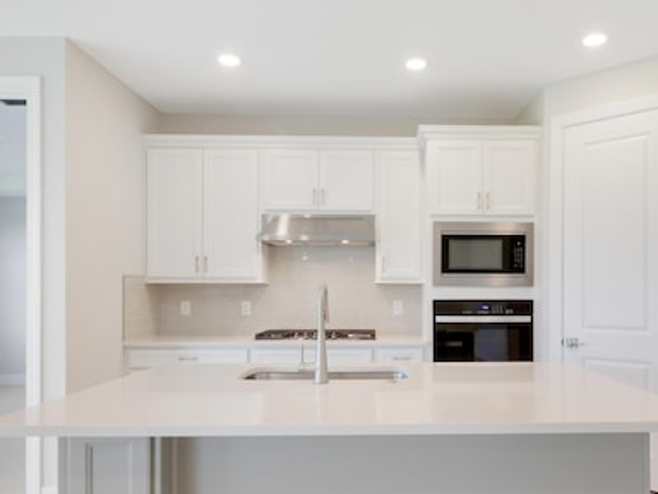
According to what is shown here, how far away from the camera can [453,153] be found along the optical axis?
4066 mm

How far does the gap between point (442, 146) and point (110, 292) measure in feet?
8.16

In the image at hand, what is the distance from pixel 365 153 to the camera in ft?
14.5

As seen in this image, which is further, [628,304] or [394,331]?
[394,331]

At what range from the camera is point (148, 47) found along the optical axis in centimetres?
361

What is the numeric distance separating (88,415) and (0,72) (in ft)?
8.81

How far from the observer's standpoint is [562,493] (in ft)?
5.70

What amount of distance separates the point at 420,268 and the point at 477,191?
73 centimetres

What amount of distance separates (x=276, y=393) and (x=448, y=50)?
2.44m

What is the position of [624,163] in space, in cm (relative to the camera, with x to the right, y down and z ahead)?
(185, -52, 342)

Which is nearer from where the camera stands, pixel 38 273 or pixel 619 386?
pixel 619 386

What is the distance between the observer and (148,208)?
14.8 feet

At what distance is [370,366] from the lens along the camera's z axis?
2537 millimetres

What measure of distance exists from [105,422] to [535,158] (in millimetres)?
3361

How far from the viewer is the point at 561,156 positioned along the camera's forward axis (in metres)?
3.71

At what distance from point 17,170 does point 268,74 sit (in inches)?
197

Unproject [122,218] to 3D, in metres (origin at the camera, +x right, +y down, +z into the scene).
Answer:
(-1.41, -0.18, 4.18)

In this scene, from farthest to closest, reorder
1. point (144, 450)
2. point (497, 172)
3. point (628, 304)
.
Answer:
point (497, 172), point (628, 304), point (144, 450)

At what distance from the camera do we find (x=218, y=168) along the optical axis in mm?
4511

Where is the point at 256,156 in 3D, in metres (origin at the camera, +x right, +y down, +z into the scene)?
(-0.53, -0.67, 4.49)

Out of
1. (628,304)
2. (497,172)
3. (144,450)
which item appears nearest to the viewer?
(144,450)

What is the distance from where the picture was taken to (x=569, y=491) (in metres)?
1.73

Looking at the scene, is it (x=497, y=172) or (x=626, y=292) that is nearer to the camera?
(x=626, y=292)
